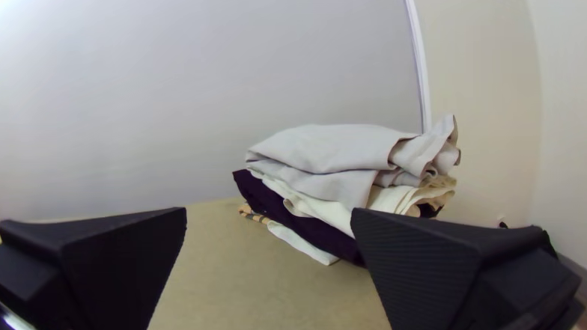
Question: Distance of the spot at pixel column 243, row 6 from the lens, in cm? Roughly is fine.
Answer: ~54 centimeters

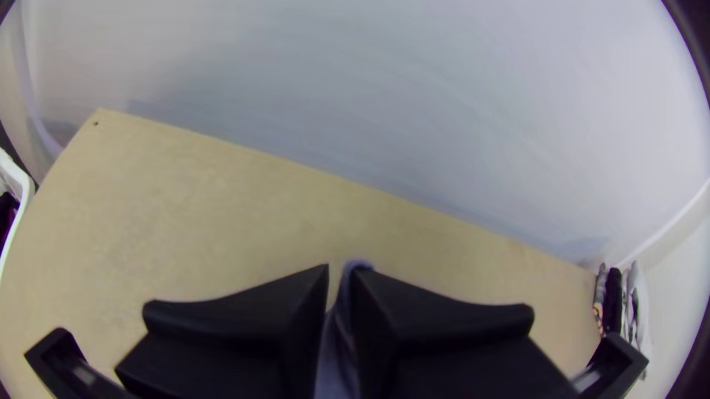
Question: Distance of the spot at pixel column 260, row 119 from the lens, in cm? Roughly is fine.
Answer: ~30 centimeters

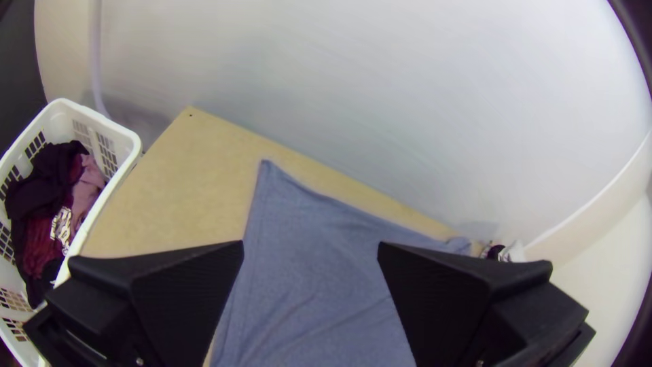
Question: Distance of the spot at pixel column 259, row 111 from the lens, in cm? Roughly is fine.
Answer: ~55 centimeters

